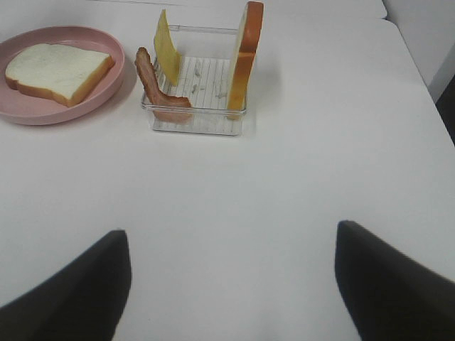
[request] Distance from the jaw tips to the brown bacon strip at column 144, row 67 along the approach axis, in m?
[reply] Around 0.351 m.
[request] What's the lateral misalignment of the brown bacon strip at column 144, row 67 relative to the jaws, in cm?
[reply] 9.4 cm left.
